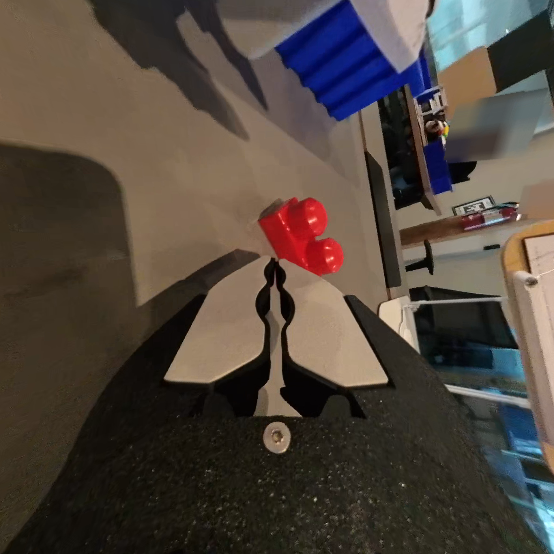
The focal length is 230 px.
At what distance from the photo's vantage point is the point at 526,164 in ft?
8.802

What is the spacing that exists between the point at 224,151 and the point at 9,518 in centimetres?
18.2

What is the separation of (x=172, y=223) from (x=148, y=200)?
0.015m

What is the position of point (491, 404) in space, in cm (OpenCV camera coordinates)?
(248.2, 147.6, 269.2)

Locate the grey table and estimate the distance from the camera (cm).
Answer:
[150, 135], 11.6 cm

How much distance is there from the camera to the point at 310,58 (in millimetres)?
234

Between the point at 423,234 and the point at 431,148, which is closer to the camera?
the point at 431,148

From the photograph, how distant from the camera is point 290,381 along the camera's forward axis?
7.3 cm

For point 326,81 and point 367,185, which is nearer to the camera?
point 326,81

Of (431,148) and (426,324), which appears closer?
(426,324)

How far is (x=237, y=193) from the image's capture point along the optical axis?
0.157 meters

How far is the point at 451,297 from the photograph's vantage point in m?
1.496

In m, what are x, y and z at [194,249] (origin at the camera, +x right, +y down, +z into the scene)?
(-0.045, -0.015, 0.126)

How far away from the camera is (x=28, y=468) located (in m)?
0.071

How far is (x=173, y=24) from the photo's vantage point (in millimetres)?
137

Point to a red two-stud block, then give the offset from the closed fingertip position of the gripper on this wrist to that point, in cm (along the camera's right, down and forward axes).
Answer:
(299, 237), offset (1.7, -1.9, 2.5)

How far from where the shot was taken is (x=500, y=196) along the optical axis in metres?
2.822

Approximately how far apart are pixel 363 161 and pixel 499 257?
354.7 cm

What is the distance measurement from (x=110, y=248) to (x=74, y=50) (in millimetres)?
84
